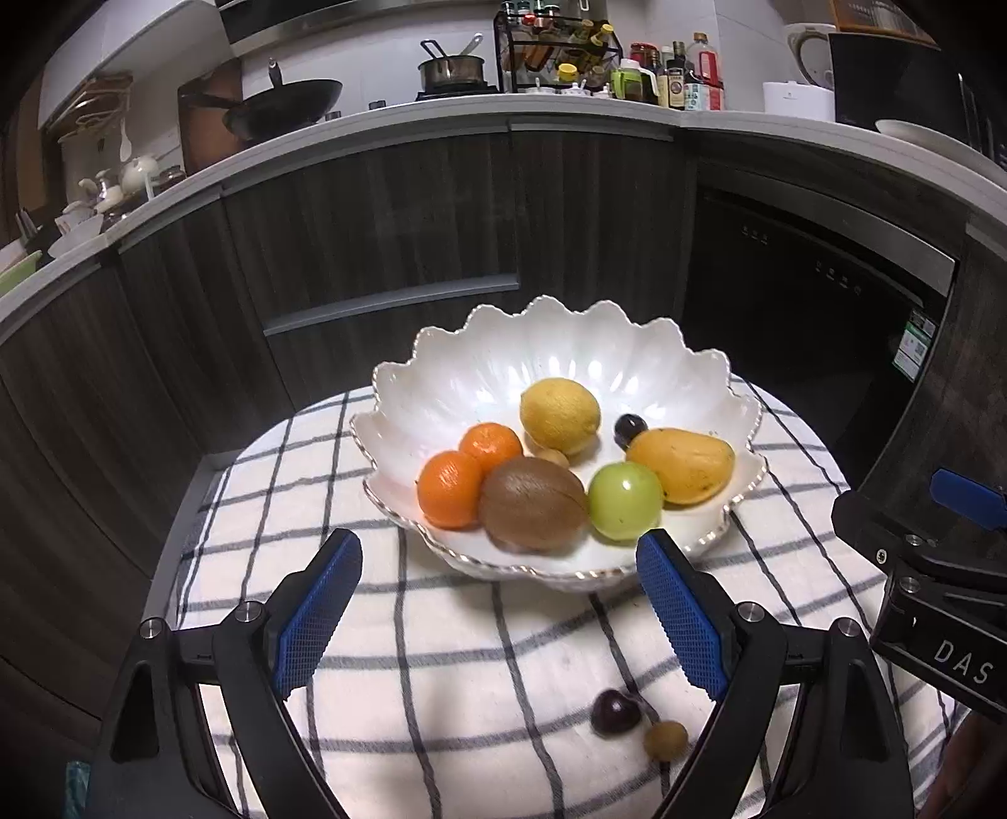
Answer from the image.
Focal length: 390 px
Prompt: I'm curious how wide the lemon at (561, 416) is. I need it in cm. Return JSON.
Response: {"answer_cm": 5.8}

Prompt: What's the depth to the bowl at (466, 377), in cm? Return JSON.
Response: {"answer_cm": 34.7}

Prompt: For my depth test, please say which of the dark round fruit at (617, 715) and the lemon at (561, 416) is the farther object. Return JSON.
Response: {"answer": "lemon"}

